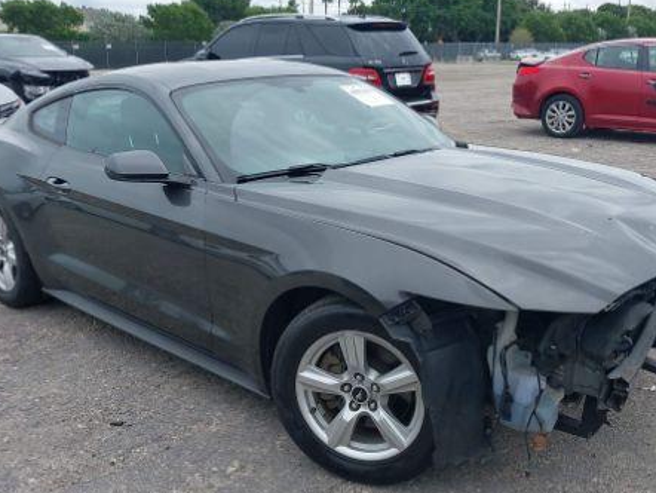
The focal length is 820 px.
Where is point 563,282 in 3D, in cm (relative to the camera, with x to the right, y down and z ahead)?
(78, 12, 270)

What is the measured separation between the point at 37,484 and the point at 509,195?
223 centimetres

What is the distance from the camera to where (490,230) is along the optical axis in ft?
9.71

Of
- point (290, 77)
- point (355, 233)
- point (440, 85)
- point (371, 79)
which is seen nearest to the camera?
point (355, 233)

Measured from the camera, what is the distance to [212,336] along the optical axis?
3.66 m

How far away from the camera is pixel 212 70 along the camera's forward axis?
437cm

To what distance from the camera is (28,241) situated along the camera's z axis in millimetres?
4942

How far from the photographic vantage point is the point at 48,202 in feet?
15.3

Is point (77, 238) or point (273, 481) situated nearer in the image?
point (273, 481)

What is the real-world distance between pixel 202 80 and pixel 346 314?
1.74 meters

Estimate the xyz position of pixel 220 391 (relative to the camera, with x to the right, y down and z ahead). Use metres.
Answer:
(-0.53, 0.72, 4.04)

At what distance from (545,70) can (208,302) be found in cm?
1035

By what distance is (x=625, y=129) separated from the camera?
11953 mm

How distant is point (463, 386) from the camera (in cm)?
283

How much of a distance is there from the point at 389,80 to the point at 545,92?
3.08m

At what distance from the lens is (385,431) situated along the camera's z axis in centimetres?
306

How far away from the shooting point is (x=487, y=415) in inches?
115

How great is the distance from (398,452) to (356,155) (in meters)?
1.58

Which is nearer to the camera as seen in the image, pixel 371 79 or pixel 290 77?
pixel 290 77

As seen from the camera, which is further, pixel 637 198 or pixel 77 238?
pixel 77 238

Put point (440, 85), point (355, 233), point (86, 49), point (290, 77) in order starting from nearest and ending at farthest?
1. point (355, 233)
2. point (290, 77)
3. point (440, 85)
4. point (86, 49)

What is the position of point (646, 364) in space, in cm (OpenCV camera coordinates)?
(133, 49, 336)

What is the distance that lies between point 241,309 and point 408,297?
3.04 feet
